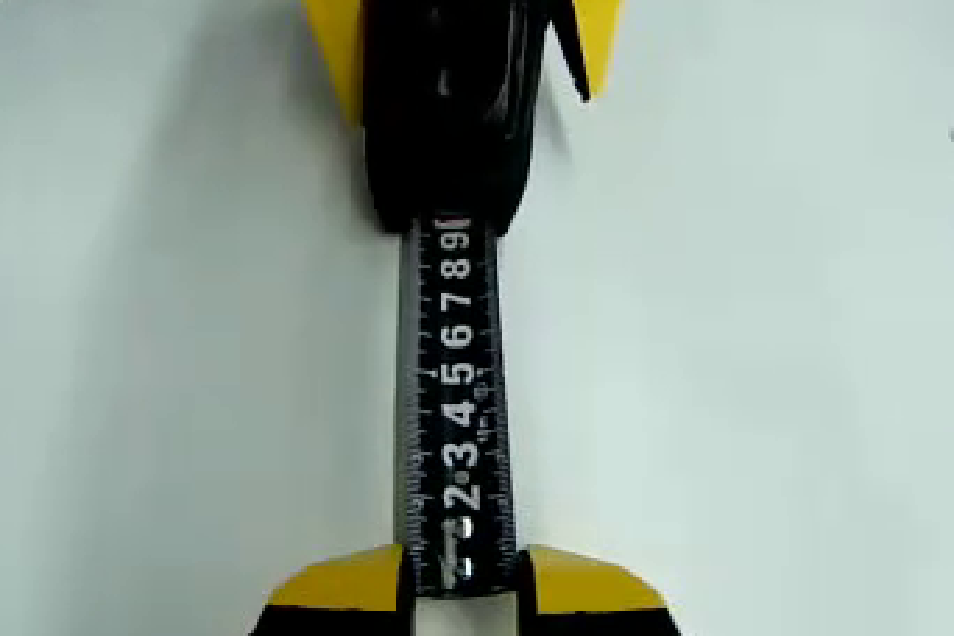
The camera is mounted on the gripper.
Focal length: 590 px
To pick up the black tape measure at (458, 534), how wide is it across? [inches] around 0.9 inches
